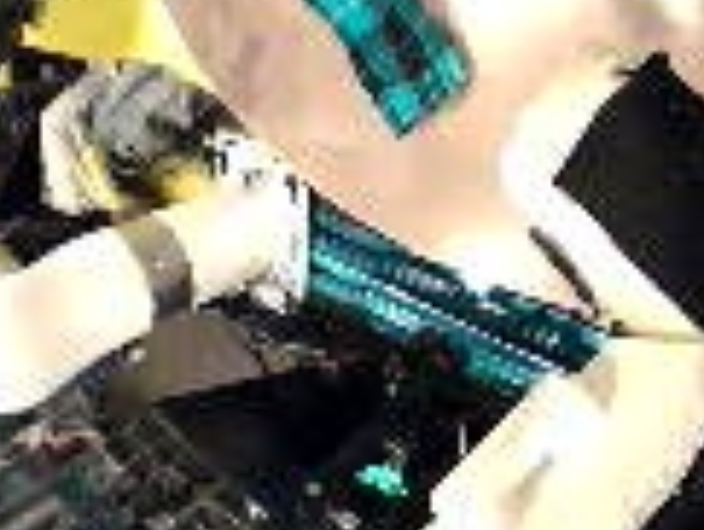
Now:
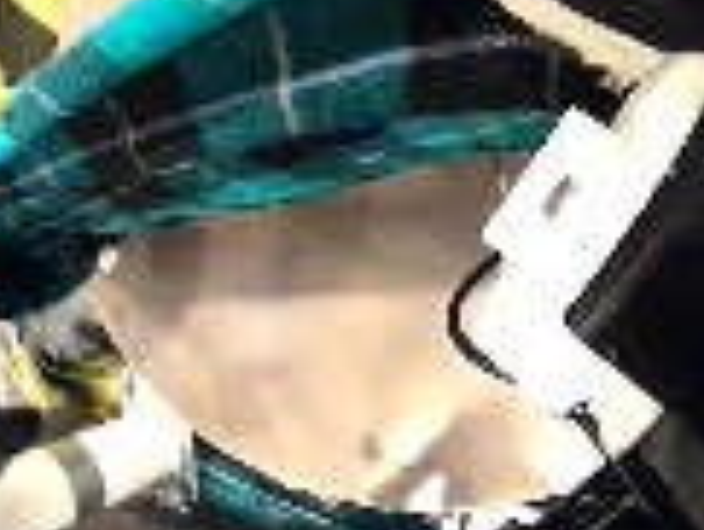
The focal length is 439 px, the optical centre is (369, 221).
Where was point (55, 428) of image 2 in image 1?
[128, 219]
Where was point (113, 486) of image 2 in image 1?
[200, 279]
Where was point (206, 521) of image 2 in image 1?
[309, 326]
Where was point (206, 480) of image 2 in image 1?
[317, 275]
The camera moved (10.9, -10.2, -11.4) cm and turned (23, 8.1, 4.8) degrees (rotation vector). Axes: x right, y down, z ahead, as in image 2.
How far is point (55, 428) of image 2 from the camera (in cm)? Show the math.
In image 1: (128, 219)
Lens distortion: too large to triangulate
Estimated depth ≈ 119.7 cm
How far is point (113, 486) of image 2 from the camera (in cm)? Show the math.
In image 1: (200, 279)
Lens distortion: too large to triangulate
Estimated depth ≈ 41.1 cm
